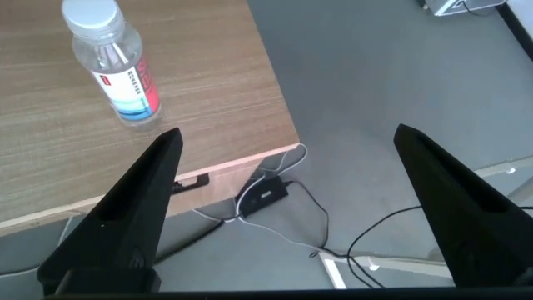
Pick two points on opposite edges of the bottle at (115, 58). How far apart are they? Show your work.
True span ≈ 5.5 cm
Edges: (92, 75), (140, 40)
Apparent span = sqrt((140 - 92)^2 + (75 - 40)^2) = 59 px
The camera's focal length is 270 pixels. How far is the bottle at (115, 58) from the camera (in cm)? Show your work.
Depth = focal length * true span / apparent span = 270 * 5.5 / 59 = 25.2 cm
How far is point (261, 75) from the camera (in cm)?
45.3
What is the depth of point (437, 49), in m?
1.64
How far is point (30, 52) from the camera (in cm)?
36.1
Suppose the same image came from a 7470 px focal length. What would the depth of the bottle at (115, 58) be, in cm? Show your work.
Depth = focal length * true span / apparent span = 7470 * 5.5 / 59 = 696.4 cm
